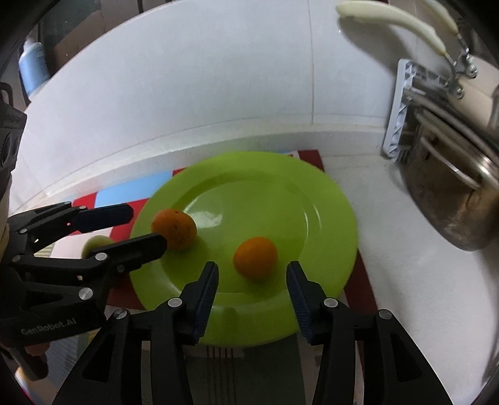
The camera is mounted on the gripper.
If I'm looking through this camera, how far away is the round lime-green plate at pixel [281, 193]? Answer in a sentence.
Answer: Relative to the camera, the round lime-green plate at pixel [281, 193] sits at a depth of 8.1 inches.
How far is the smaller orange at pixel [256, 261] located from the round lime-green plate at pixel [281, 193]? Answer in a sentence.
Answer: The estimated distance from the round lime-green plate at pixel [281, 193] to the smaller orange at pixel [256, 261] is 3.8 inches.
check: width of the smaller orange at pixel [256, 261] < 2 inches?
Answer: yes
